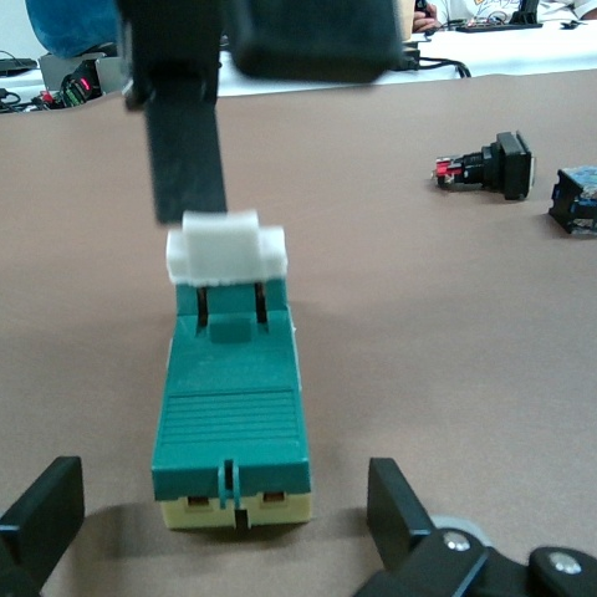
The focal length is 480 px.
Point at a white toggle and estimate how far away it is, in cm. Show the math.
Pixel: (225, 250)
Edges: (165, 251), (284, 246)
Apparent span = sqrt((284 - 165)^2 + (251 - 246)^2) = 119 px
True span ≈ 4.4 cm
Depth = focal length * true span / apparent span = 480 * 4.4 / 119 = 17.7 cm
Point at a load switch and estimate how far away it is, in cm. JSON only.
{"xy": [231, 398], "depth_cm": 14.7}
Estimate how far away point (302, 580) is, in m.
0.130
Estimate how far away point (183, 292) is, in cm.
18.2
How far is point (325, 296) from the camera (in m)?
0.246
